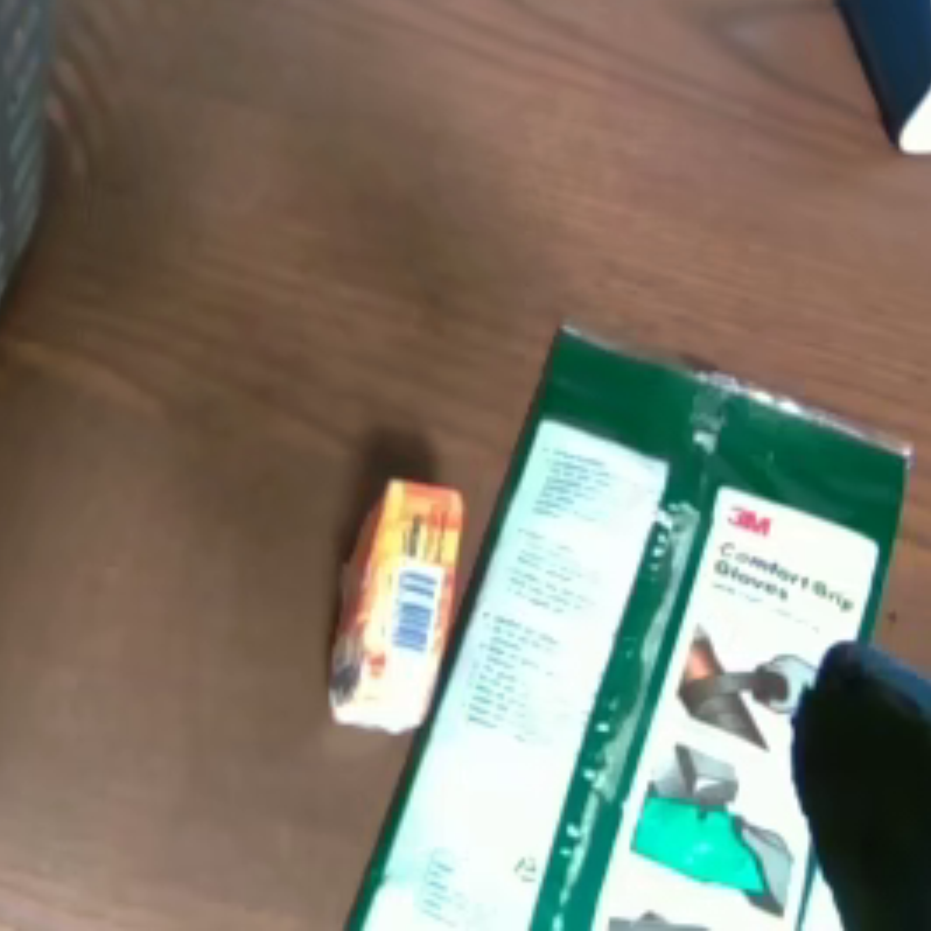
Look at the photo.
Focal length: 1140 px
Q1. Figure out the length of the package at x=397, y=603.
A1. Estimated 77 millimetres.

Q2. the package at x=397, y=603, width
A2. About 34 millimetres, judging by the image.

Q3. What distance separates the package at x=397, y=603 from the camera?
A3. It's roughly 361 millimetres from the lens.

